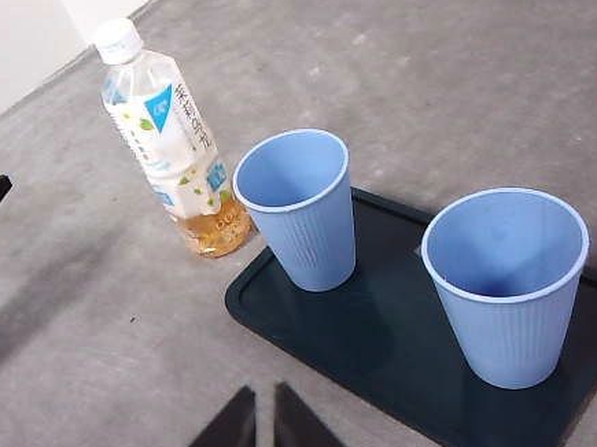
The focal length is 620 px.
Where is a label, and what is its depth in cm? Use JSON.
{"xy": [164, 129], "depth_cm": 43.4}
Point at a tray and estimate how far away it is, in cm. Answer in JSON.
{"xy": [375, 333], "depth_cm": 44.0}
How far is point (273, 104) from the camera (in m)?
0.672
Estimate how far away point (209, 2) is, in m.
0.888
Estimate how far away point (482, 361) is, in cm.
37.1
